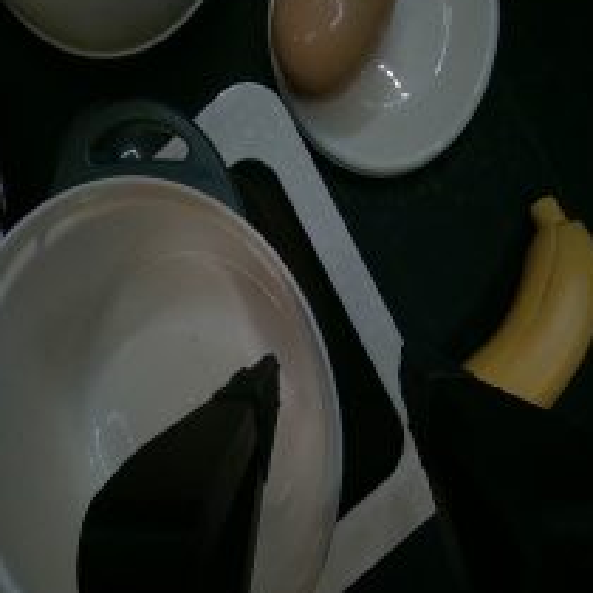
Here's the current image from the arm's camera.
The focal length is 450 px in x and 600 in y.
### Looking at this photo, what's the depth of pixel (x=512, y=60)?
Looks like 20.3 cm.

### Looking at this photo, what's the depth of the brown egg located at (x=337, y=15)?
Looks like 17.5 cm.

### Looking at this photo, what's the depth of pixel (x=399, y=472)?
Looks like 19.3 cm.

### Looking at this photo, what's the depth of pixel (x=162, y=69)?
Looks like 21.8 cm.

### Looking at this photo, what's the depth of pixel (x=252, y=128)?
Looks like 19.9 cm.

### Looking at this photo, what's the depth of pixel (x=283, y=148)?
Looks like 20.0 cm.

